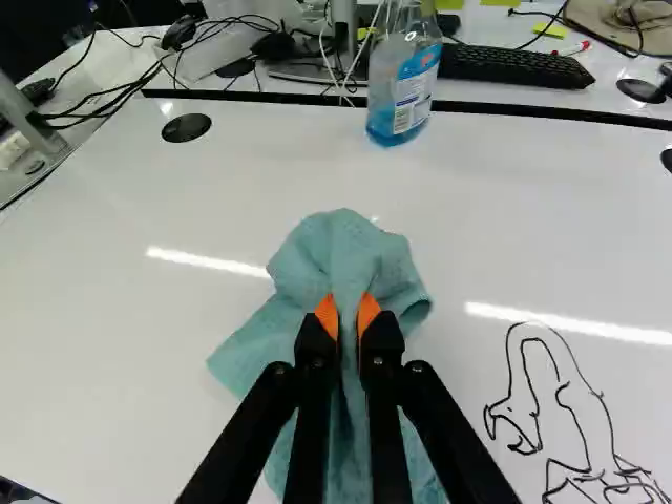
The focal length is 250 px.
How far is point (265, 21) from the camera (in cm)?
53.4
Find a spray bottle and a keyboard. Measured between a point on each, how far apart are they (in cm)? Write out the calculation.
Spray bottle: pixel (404, 89), depth: about 33.4 cm
Keyboard: pixel (515, 65), depth: about 45.0 cm
Gap across the image: about 26.5 cm
Depth gap = 45.0 - 33.4 = 11.6 cm
Distance = sqrt(gap across the image^2 + depth gap^2) = sqrt(26.5^2 + 11.6^2) = 28.9 cm
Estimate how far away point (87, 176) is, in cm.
39.5
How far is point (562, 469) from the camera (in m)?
0.19
